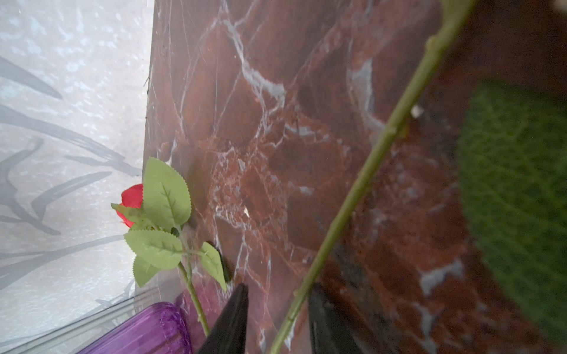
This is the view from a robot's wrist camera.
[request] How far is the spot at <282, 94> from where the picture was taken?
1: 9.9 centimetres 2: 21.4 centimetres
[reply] 1
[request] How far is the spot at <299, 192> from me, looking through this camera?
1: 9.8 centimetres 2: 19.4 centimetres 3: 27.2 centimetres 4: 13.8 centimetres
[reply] 1
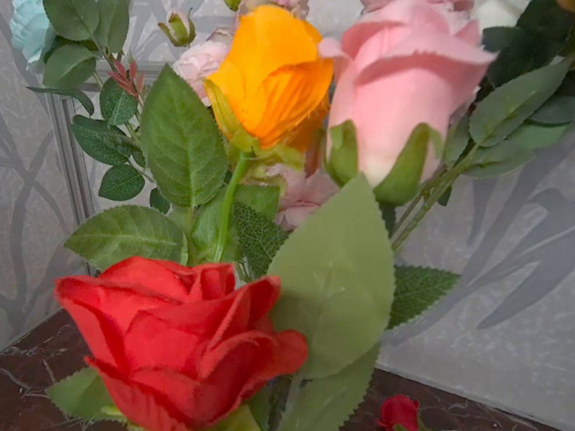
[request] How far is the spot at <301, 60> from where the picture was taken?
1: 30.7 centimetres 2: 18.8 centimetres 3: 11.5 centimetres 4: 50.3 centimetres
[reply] 2
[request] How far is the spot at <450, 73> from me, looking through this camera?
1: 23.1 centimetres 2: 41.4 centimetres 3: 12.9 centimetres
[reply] 3
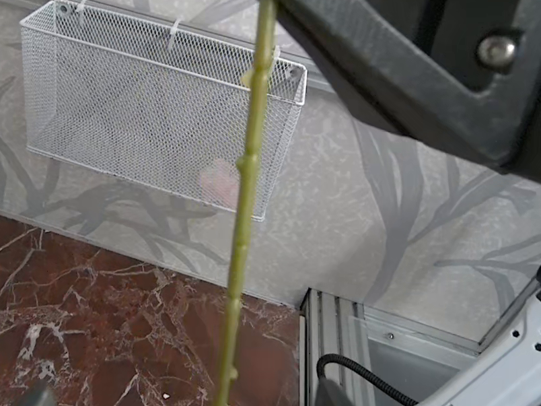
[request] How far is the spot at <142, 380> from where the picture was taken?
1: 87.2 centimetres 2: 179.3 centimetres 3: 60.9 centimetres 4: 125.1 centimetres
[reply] 3
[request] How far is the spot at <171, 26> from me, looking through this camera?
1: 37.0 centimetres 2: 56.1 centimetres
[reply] 2
